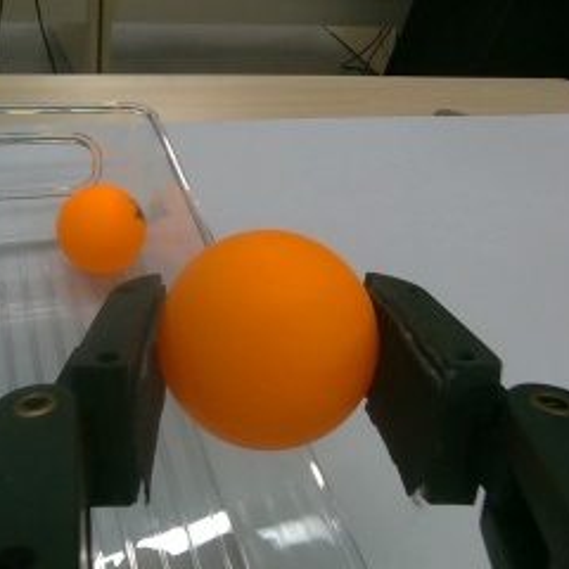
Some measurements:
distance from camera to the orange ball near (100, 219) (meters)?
0.222 meters
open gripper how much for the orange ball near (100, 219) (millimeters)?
38 millimeters
